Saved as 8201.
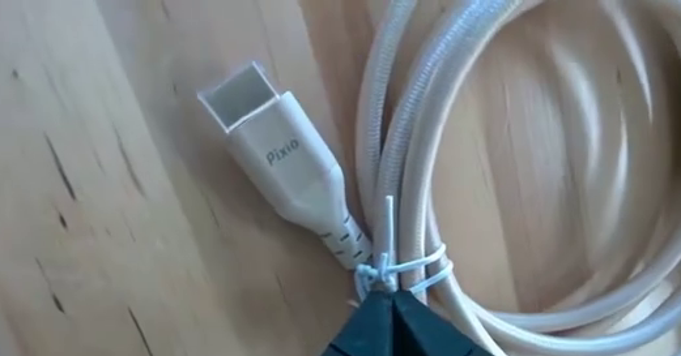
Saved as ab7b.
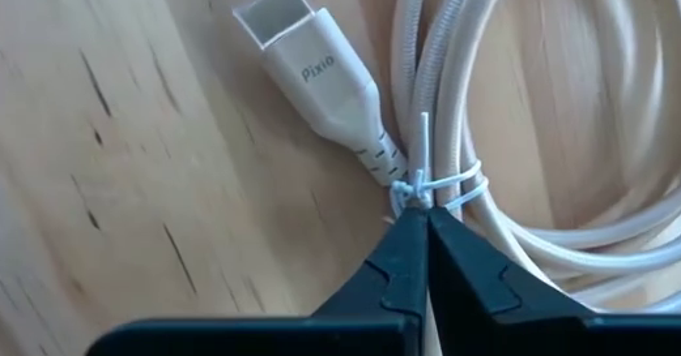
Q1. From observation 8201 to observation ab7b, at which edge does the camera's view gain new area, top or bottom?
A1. Bottom.

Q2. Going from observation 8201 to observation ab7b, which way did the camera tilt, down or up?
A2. Down.

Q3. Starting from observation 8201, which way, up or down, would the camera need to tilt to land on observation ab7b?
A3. Down.

